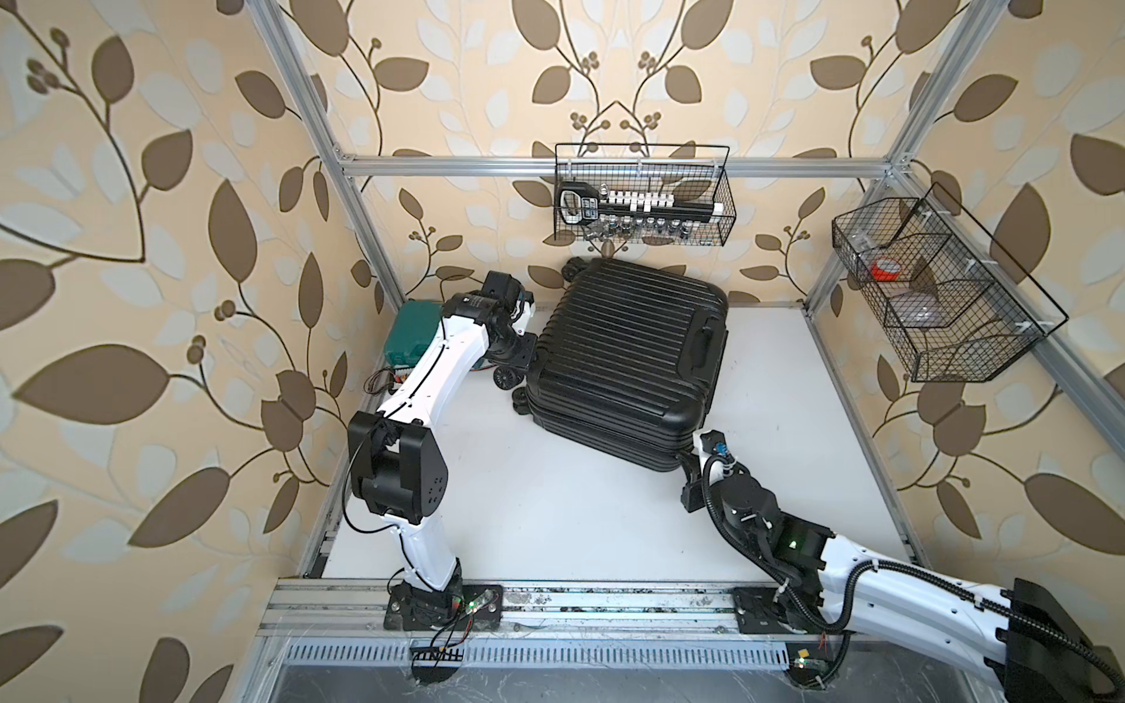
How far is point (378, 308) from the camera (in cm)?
118.2
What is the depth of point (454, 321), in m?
0.601
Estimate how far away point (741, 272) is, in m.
1.187
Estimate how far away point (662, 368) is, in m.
0.826
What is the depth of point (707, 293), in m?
0.958
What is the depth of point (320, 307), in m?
0.919
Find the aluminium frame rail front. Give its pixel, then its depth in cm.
(358, 607), 77.1 cm
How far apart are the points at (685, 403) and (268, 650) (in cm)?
82.5
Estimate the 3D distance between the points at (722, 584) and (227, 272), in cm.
98.6
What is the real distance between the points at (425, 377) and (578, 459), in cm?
49.0
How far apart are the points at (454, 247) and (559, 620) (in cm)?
87.9
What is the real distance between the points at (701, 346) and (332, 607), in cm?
85.3
